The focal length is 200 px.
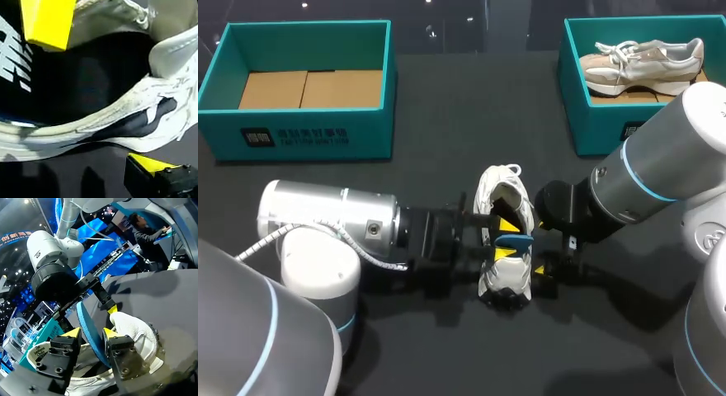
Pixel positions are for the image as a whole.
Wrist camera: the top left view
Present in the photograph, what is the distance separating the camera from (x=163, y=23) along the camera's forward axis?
12.5 cm

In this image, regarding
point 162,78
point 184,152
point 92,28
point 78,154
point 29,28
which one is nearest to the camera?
point 29,28

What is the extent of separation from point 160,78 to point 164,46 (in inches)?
1.11

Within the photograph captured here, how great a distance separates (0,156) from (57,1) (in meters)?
0.137

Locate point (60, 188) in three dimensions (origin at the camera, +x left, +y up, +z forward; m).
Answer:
(0.033, -0.085, 0.171)

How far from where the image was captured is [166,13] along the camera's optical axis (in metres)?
0.119

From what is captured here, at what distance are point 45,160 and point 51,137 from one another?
0.282 ft

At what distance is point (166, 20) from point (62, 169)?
0.506 feet

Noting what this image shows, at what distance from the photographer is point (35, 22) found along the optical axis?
6.2 cm

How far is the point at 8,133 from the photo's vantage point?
97 mm

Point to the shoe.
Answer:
[126,116]

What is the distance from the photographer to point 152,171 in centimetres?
9.5

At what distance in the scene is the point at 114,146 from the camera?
199 mm

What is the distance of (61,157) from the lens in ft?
0.597

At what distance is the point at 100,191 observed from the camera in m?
0.180

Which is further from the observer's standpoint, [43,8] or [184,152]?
[184,152]

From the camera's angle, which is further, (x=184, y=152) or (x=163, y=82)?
(x=184, y=152)

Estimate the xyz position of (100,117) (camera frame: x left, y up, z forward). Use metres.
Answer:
(-0.001, -0.009, 0.102)
